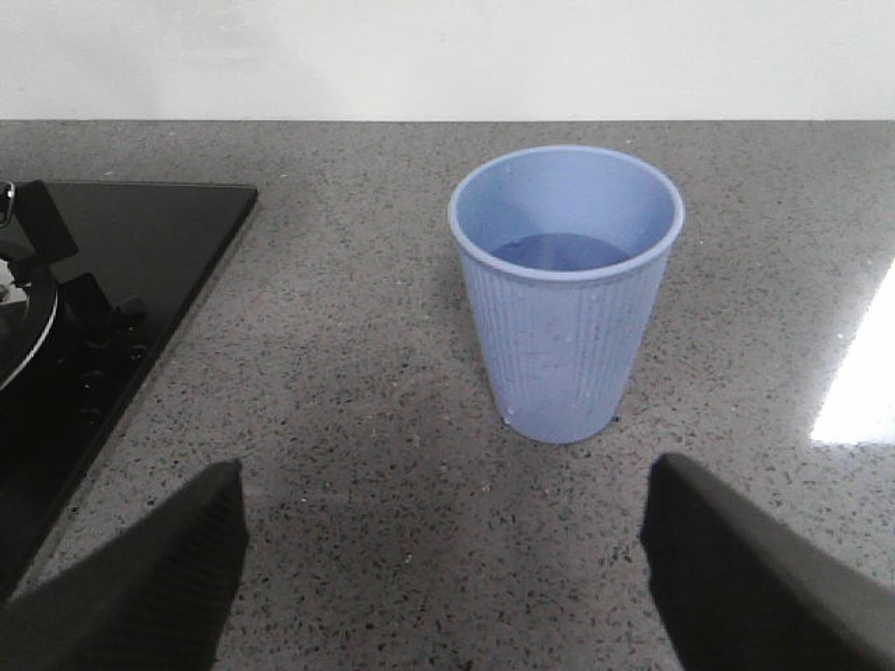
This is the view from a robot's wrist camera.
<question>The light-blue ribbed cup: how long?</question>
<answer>11.2 cm</answer>
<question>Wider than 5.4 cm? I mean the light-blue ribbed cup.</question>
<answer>yes</answer>
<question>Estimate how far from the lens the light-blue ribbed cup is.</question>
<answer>22.7 cm</answer>
